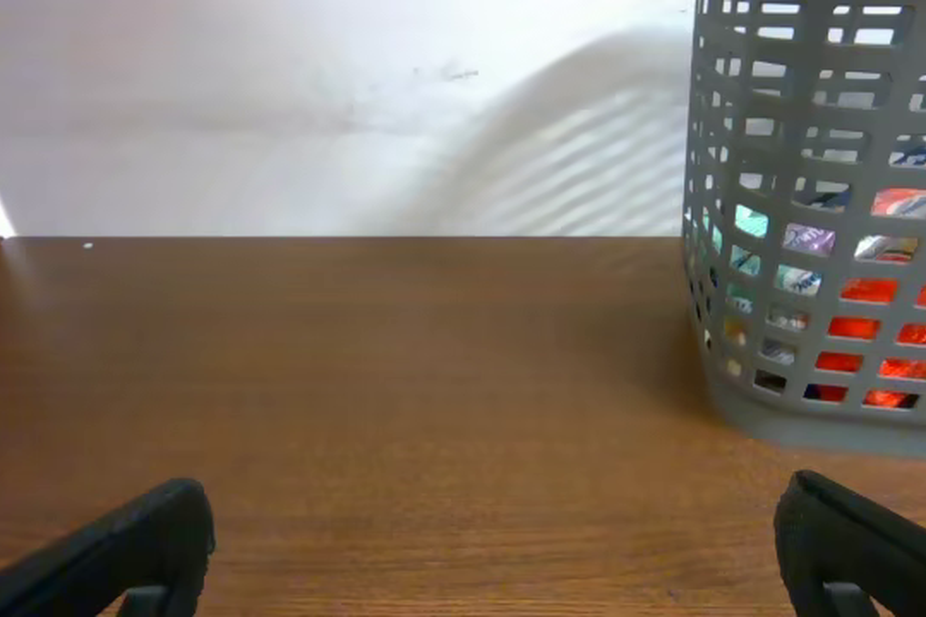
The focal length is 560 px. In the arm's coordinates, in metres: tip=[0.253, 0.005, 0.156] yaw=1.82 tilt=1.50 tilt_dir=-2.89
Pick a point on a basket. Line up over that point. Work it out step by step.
Basket: pixel (870, 225)
Spot straight below the gripper: below the image
Offset right in the image ≈ 0.163 m
Offset up in the image ≈ 0.169 m
Image right, in the arm's axes = (cos(yaw), sin(yaw)) = (cos(1.82), sin(1.82)) = (-0.247, 0.969)
Image up, in the arm's axes = (-sin(yaw), cos(yaw)) = (-0.969, -0.247)
Move = offset right * image right + offset up * image up = 0.163 * (-0.247, 0.969) + 0.169 * (-0.969, -0.247) = (-0.204, 0.116) m
Target = tip + move = (0.253, 0.005) + (-0.204, 0.116) = (0.049, 0.121) m
Distance to move = sqrt((-0.204)^2 + 0.116^2) = 0.235 m
Already lined up (within 0.02 m)? 0.235 >= 0.02, so no
